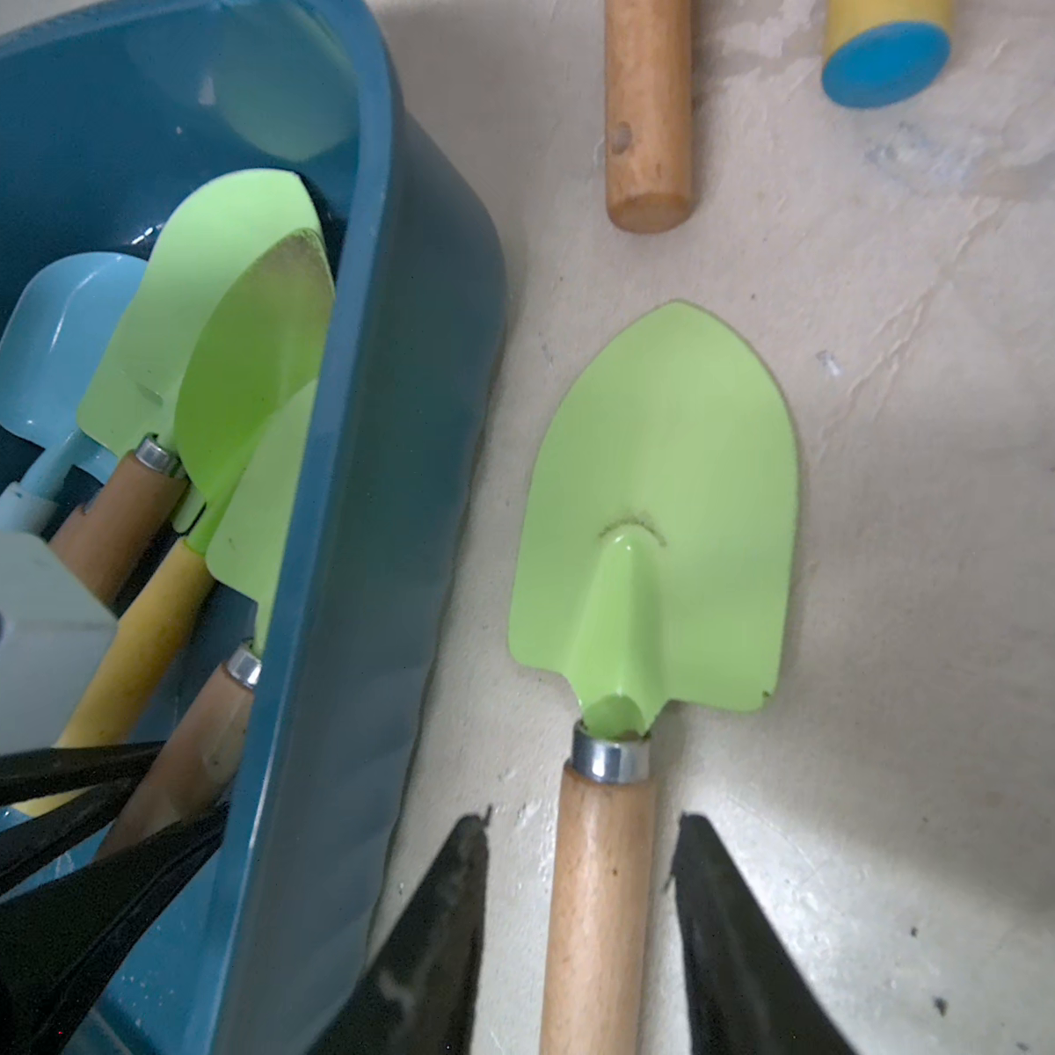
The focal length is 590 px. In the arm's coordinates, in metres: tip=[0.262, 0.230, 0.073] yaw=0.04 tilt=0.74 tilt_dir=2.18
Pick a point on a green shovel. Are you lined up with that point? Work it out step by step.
Green shovel: at (659, 503)
Going straight down, the gripper lands at: (691, 772)
Error right in the picture ~ -0.003 m
Error up in the picture ~ 0.062 m
Picture right, in the arm's axes = (cos(yaw), sin(yaw)) = (cos(0.04), sin(0.04)) = (0.999, 0.040)
Picture up, in the arm's axes = (-sin(yaw), cos(yaw)) = (-0.040, 0.999)
Move = error right * picture right + error up * picture up = -0.003 * (0.999, 0.040) + 0.062 * (-0.040, 0.999) = (-0.005, 0.062) m
Target = tip + move = (0.262, 0.230) + (-0.005, 0.062) = (0.257, 0.292) m
Distance to move = sqrt((-0.005)**2 + 0.062**2) = 0.062 m
Lined up (within 0.02 m)? 0.062 >= 0.02, so no
